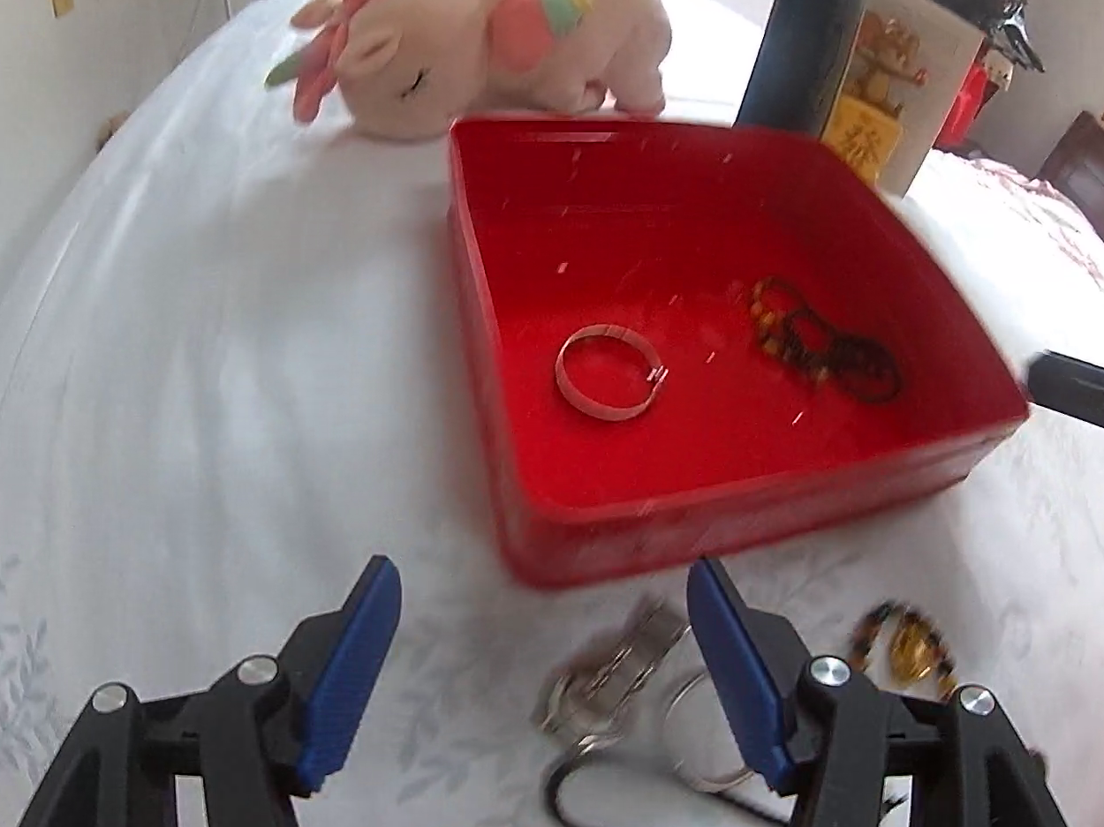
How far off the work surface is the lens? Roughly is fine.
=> 0.19 metres
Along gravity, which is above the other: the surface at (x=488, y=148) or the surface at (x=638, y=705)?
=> the surface at (x=488, y=148)
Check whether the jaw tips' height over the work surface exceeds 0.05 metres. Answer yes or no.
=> yes
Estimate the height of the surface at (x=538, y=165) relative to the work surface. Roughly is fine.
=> 0.04 metres
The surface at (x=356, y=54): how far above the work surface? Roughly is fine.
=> 0.09 metres
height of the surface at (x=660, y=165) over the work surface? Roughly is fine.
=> 0.03 metres
